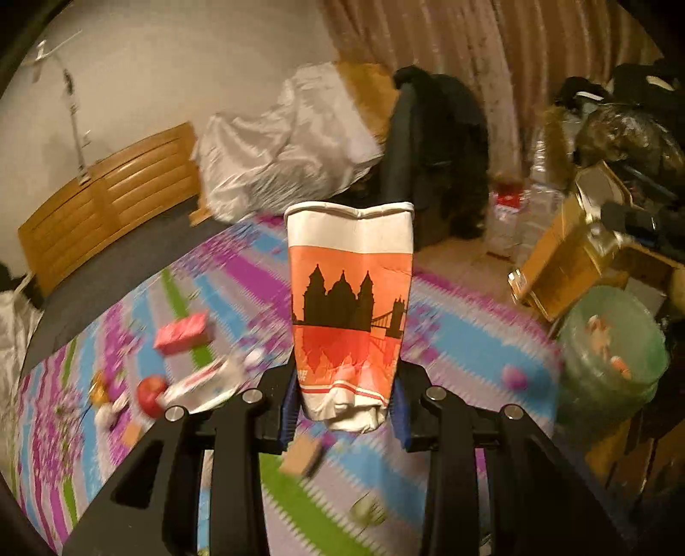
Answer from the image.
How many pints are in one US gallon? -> Eight pints
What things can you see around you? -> A paper cup, a bed with a striped cover, a wooden headboard, curtains, a bin and small items on the bed
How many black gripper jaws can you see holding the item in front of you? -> Two black jaws are holding it.
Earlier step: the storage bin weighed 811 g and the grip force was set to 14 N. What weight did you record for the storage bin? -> 811 g
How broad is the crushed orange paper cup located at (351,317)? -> 40 millimetres
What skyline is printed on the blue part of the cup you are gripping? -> That part is orange, not blue; it shows a dark silhouette of towers and a dome.
